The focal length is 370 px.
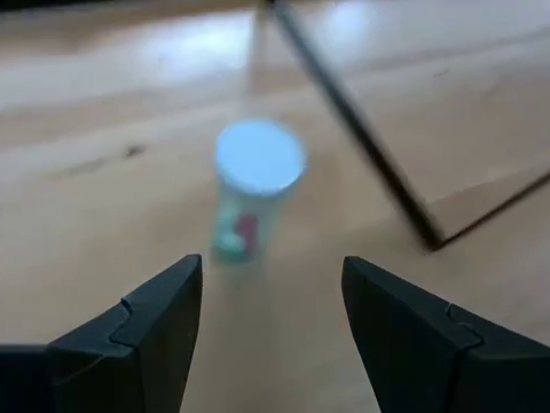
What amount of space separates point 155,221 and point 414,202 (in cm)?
12.7

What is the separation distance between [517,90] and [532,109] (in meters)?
0.02

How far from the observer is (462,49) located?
10.04 inches

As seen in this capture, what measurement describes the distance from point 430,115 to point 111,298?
195mm

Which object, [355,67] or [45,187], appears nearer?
[45,187]

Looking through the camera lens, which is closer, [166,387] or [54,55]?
[166,387]

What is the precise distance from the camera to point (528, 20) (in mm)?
287

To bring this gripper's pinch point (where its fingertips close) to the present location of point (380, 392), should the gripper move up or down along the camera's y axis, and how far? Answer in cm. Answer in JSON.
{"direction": "down", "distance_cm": 2.3}

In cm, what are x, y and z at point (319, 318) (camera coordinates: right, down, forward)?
(1.8, 4.7, 15.6)

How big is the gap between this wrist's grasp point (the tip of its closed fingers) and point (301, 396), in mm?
61

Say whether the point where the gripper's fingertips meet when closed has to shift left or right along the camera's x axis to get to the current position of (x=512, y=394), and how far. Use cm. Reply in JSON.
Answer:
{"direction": "right", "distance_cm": 3.1}

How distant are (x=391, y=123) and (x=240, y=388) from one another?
0.518 ft

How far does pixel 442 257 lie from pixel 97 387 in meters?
0.17

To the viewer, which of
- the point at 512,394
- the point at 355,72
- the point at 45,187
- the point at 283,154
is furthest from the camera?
the point at 355,72

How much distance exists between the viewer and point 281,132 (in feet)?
0.38

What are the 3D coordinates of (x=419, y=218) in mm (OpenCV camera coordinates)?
(70, 6, 188)

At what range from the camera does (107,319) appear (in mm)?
64

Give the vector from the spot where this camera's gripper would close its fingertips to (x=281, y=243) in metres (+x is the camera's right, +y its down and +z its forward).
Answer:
(0.001, -0.003, 0.059)

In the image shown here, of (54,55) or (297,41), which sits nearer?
(54,55)

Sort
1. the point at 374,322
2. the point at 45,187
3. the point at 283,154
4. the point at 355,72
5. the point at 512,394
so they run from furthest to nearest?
the point at 355,72 > the point at 45,187 > the point at 283,154 > the point at 374,322 > the point at 512,394

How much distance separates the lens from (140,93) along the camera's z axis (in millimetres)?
194

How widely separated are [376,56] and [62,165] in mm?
193

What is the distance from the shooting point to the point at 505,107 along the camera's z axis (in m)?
0.23

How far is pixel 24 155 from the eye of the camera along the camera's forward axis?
165mm

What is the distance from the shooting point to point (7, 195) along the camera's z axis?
0.15 meters

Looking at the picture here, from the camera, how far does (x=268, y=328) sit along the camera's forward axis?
150 mm

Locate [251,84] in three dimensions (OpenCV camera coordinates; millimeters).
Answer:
(-14, -69, 210)
